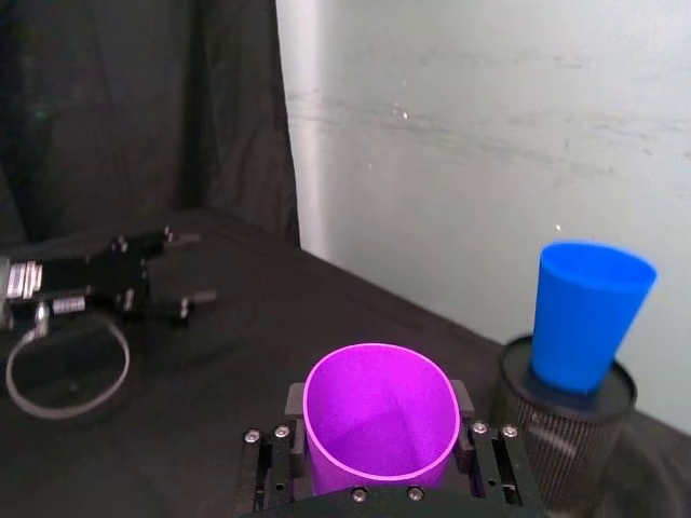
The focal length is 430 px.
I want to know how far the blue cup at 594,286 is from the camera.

It's about 230 mm away.

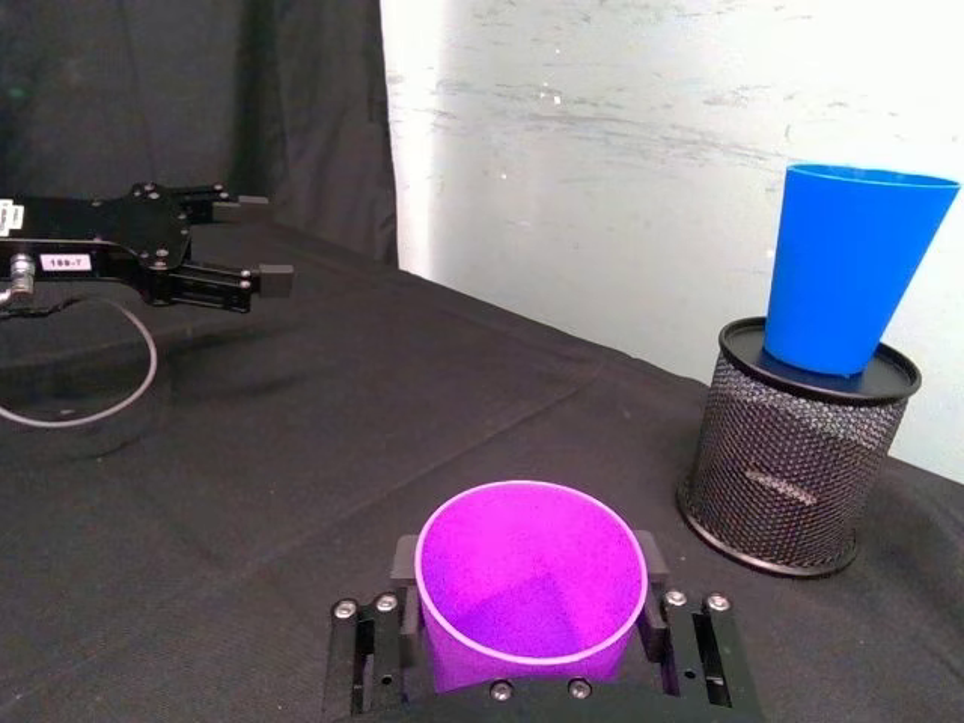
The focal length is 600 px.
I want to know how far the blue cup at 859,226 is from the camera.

It's about 225 mm away.

